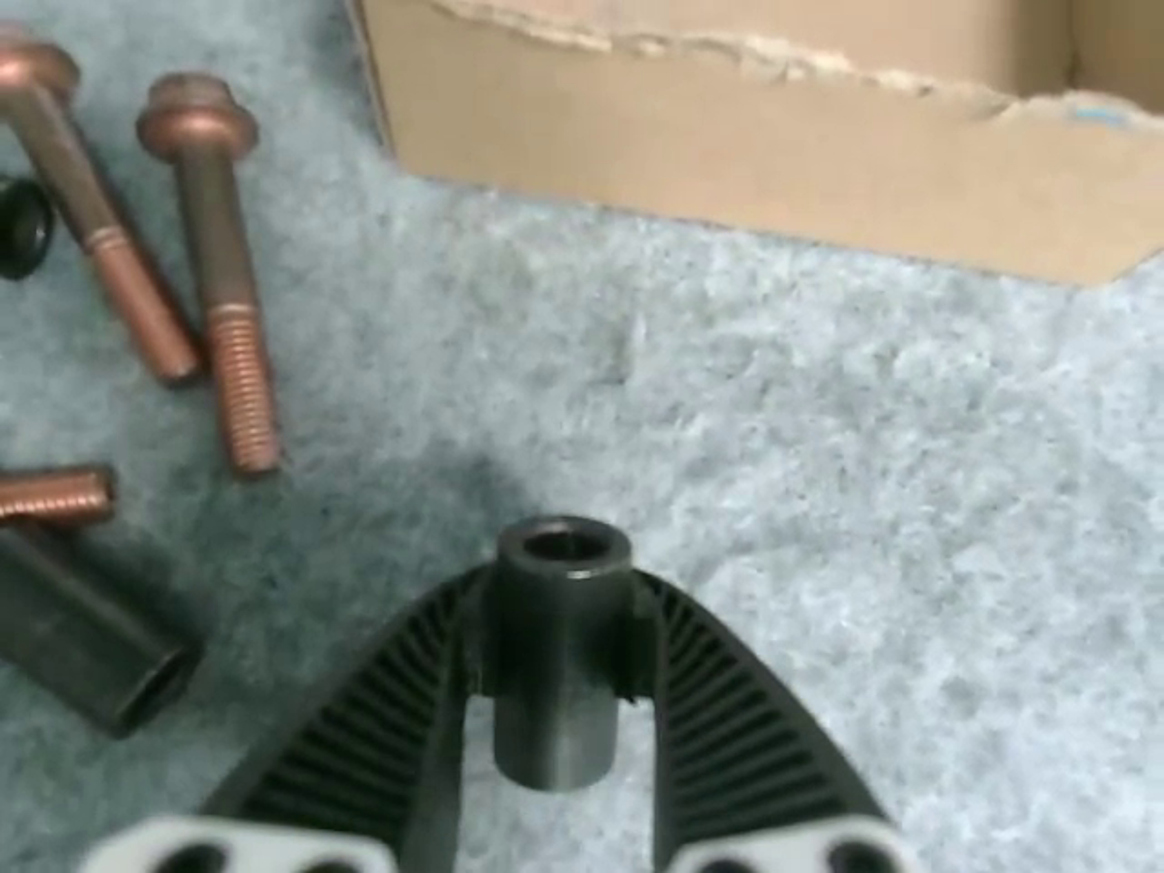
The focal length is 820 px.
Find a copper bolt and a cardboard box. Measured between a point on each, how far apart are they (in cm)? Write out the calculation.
Copper bolt: pixel (191, 126), depth ~ 14.6 cm
Cardboard box: pixel (923, 128), depth ~ 12.7 cm
Gap in the image plane ~ 12.2 cm
Depth gap = 14.6 - 12.7 = 1.9 cm
Total distance = sqrt(gap in the image plane**2 + depth gap**2) = sqrt(12.2**2 + 1.9**2) = 12.3 cm
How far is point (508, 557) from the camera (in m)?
0.11
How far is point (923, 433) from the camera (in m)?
0.16
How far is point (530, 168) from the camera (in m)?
0.15
